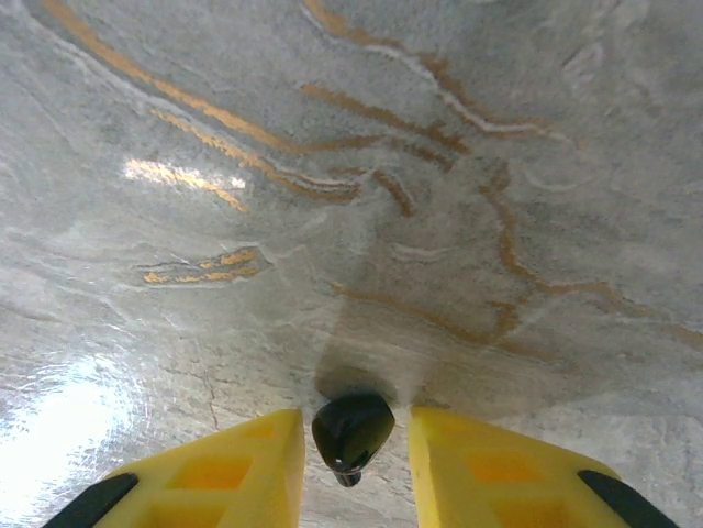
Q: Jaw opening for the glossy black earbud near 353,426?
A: 1.4 centimetres.
